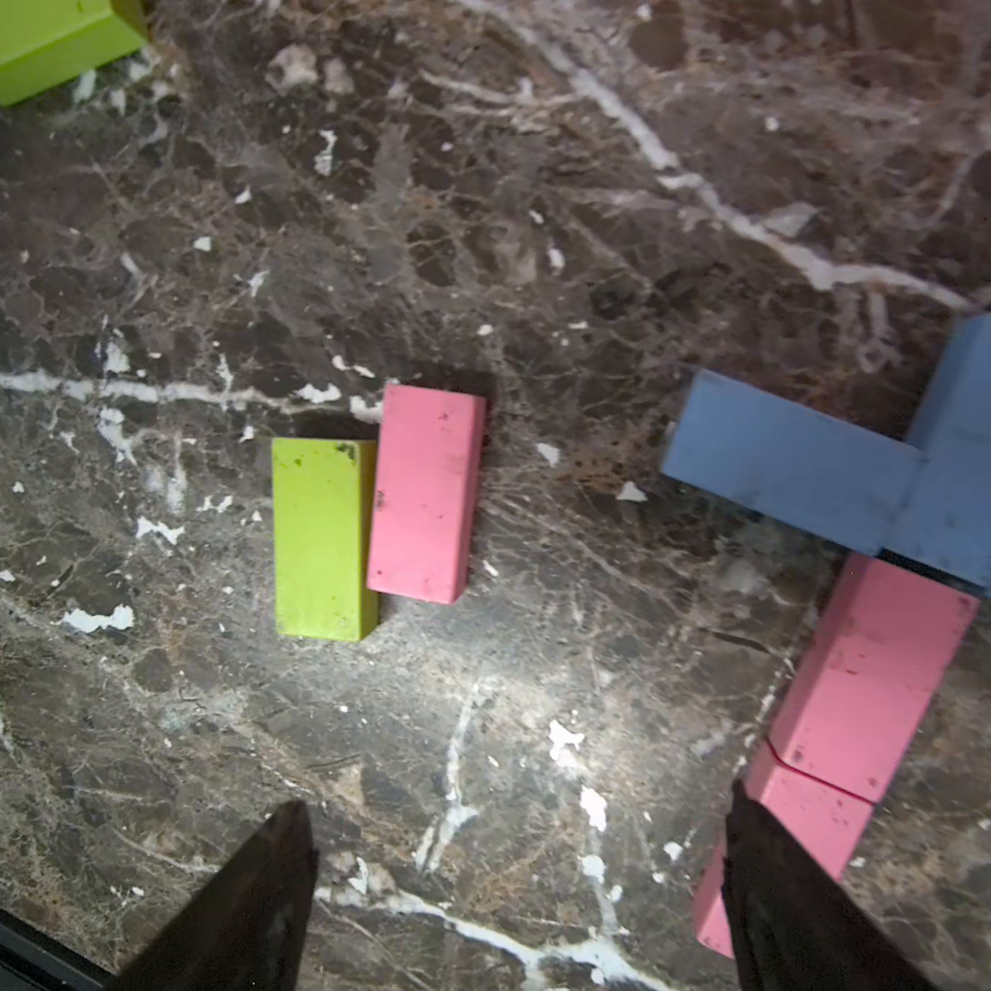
Prompt: Which border of the image, right or left, is nearer to the light blue block seen at column 811, row 469?
a) right
b) left
Response: a)

Prompt: Fill the blank with left or right so the sentence is correct for the camera view: 'The gripper is not to the ___ of the lime green block seen at column 23, row 46.'
a) left
b) right
Response: a)

Prompt: If the light blue block seen at column 811, row 469 were slid sideways to the nearer side edge of the photo, which edge would it reach, right or left?
a) right
b) left
Response: a)

Prompt: With left and right reversed by mistake, which of the pink block seen at column 431, row 438 or the lime green block seen at column 23, row 46 would be picked as 'the one on the left'?
a) the lime green block
b) the pink block
Response: b)

